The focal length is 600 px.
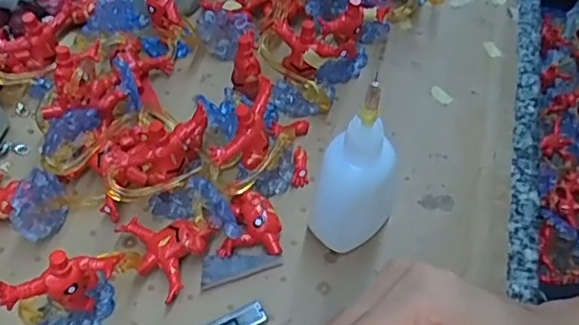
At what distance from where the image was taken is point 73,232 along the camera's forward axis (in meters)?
0.31

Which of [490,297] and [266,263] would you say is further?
[266,263]

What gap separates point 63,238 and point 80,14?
162 mm

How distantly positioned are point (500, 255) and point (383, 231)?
0.06 m

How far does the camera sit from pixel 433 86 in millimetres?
362

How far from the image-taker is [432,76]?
365 mm

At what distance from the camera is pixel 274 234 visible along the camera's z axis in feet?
0.96

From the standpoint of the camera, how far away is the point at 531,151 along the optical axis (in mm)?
346

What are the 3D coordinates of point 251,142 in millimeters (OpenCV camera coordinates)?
(-19, -10, 295)

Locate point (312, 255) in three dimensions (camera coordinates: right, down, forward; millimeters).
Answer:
(11, 46, 296)

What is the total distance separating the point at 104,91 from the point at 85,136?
0.090 feet

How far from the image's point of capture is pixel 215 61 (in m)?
0.38

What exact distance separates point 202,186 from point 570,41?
610 mm

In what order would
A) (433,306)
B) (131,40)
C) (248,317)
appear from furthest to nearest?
(131,40)
(248,317)
(433,306)

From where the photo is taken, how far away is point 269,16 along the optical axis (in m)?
0.39

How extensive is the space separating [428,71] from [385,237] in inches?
4.75

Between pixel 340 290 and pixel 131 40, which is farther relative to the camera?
pixel 131 40

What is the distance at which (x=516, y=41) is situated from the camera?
399 mm

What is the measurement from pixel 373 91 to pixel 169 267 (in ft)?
0.42

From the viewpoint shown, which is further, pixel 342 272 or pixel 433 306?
pixel 342 272

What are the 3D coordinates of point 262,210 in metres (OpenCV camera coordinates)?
(-0.013, 0.024, 0.296)

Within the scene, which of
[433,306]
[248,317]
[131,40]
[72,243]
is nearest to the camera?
[433,306]

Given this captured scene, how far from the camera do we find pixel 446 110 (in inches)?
13.91
